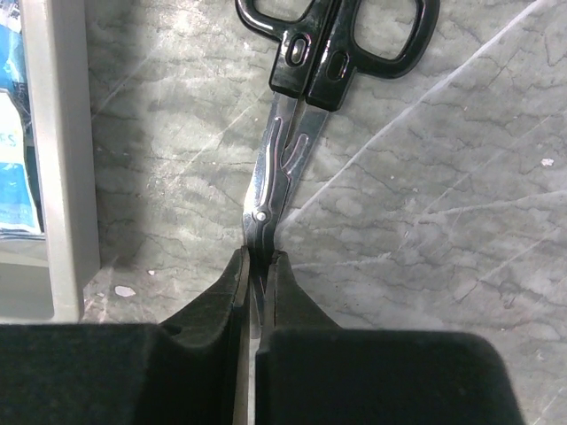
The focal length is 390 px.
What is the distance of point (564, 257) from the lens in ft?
0.506

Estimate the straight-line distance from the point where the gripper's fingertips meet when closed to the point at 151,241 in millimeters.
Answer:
45

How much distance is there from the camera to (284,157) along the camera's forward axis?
0.456 ft

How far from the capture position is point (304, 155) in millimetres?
138

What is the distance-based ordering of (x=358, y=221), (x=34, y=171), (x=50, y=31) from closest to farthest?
(x=50, y=31)
(x=34, y=171)
(x=358, y=221)

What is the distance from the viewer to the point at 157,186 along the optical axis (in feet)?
0.472

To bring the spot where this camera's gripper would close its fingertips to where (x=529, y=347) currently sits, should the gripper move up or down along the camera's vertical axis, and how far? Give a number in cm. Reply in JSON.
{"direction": "down", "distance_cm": 4.1}

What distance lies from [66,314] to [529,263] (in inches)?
6.79

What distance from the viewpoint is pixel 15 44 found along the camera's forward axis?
113mm

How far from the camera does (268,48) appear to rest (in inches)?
5.03

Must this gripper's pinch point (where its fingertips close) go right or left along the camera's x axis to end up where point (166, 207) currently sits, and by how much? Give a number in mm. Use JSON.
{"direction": "left", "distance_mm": 37}

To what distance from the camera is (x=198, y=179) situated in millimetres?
143

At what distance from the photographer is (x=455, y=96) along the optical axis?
0.436 feet

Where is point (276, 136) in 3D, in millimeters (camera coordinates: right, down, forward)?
(-2, -27, 136)

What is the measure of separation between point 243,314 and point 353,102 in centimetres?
8.5

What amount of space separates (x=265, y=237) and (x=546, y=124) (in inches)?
4.30

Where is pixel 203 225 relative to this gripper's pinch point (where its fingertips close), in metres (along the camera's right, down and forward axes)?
(-0.023, -0.013, 0.000)

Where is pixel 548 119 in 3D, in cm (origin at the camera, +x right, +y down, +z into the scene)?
(9.4, -3.3, 13.6)

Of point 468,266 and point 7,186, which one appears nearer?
point 7,186

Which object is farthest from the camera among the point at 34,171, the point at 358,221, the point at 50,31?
the point at 358,221

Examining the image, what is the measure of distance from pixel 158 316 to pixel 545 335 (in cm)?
16.8

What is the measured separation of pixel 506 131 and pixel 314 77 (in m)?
0.072

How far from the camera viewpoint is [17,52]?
0.113 meters

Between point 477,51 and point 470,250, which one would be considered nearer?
point 477,51

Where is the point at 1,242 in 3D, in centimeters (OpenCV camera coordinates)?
(-10.9, 1.1, 14.6)

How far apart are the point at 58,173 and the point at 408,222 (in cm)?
12.1
